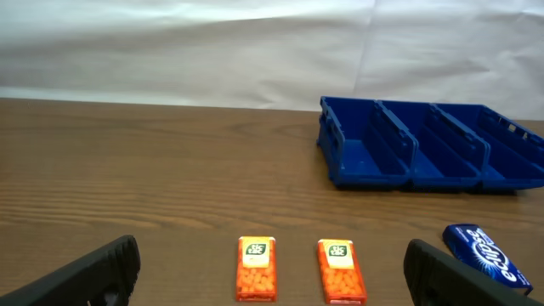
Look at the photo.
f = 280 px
<question>To shove the blue tray located at (395, 144) toward the middle of the image, which side of it do you press on, right or left?
(a) left (b) right</question>
<answer>(b)</answer>
<question>If x were measured rightward from the left edge, which of the blue pack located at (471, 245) and the image centre would have the higher x, the object or the centre?
(a) the centre (b) the object</question>
<answer>(b)</answer>
<question>Which side of the frame should the arm head for if it wants to touch the blue pack: right or left?
(a) right (b) left</question>
<answer>(a)</answer>
